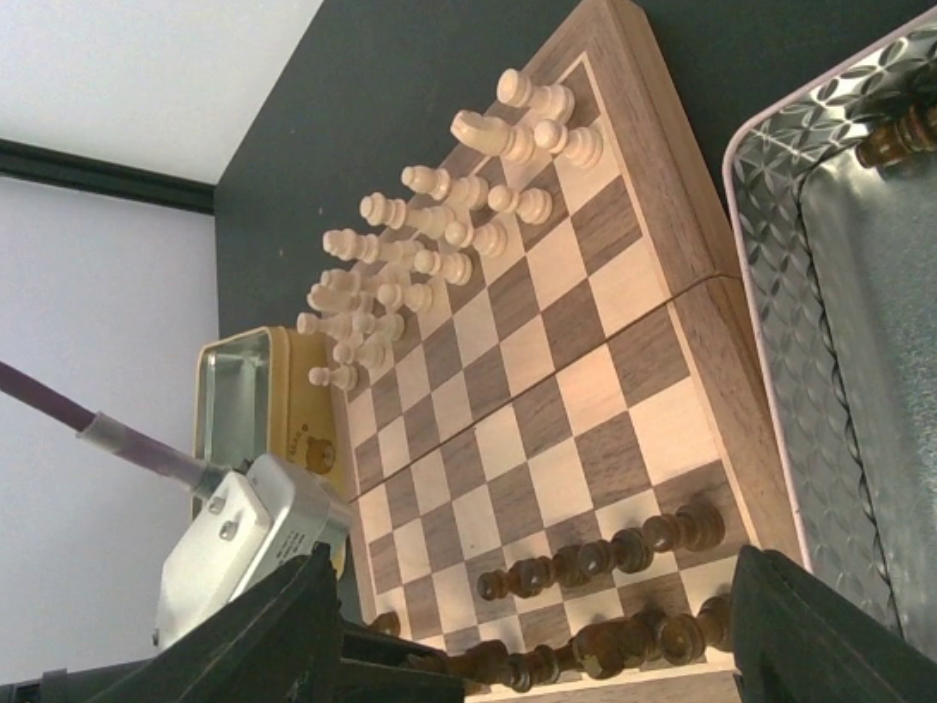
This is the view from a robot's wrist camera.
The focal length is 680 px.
Compared with the jaws, the dark brown pawn at pixel (697, 526) is off to the right.
